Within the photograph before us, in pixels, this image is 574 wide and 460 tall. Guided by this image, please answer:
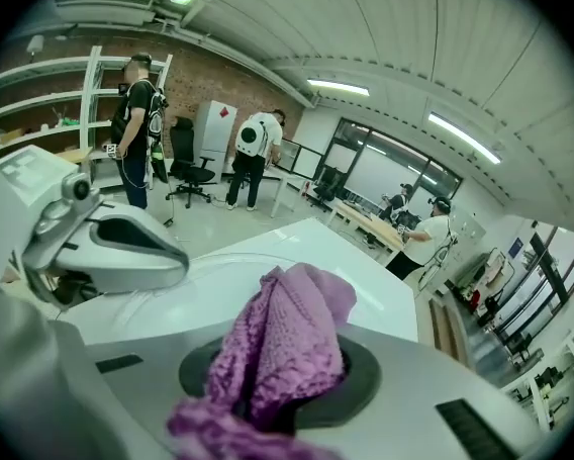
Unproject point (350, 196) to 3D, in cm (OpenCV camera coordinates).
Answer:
(184.1, -98.4, 425.0)

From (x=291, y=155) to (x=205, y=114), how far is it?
1.63 meters

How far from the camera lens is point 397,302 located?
0.23m

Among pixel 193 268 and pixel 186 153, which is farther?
pixel 186 153

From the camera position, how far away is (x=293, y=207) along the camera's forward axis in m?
3.23

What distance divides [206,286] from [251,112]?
13.533ft

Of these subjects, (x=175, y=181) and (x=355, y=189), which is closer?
(x=175, y=181)

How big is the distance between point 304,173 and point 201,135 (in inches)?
74.47

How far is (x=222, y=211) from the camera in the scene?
2170mm

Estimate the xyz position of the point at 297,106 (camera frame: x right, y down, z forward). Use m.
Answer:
(0.333, -3.705, 3.904)

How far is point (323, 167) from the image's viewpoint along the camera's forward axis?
4.39 meters

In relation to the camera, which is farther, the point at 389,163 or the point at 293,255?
the point at 389,163

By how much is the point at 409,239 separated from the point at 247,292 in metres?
2.10

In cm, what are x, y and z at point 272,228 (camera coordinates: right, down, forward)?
(-22.5, -1.6, 233.4)

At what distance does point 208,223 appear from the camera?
1.81m

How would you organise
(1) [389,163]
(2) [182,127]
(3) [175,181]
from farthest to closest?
(1) [389,163], (3) [175,181], (2) [182,127]

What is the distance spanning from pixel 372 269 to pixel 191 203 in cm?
240.0

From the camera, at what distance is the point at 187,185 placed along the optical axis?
228.8 cm

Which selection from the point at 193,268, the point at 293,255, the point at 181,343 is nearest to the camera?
the point at 181,343

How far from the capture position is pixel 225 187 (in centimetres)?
297.6

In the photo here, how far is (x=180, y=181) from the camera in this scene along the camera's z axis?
7.877 feet

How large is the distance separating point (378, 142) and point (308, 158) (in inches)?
105.94

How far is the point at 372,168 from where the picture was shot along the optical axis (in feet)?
12.22
